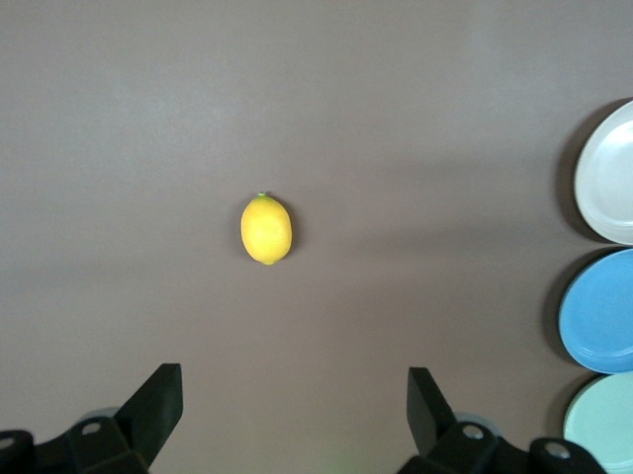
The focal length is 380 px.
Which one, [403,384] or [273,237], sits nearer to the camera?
[273,237]

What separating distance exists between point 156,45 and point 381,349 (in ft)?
1.626

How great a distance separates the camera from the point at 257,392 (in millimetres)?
570

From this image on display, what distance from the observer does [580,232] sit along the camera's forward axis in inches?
20.67

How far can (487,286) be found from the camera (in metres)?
0.540

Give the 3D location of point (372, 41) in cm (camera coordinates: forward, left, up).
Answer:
(46.2, -6.4, 24.2)

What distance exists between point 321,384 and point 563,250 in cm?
39.4

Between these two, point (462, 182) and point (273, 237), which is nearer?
point (273, 237)

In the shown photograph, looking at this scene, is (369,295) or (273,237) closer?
(273,237)

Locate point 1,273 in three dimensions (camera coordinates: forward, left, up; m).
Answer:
(0.516, 0.432, -0.043)

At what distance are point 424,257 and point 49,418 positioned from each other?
604 mm

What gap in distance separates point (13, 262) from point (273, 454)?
467mm

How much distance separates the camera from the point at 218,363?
557mm

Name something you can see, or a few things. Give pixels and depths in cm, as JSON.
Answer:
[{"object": "lemon", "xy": [266, 230], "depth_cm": 46.5}]

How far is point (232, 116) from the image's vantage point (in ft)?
1.569

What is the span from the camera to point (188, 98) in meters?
0.471

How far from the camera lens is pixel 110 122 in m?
0.475

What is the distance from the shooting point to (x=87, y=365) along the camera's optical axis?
0.553 meters
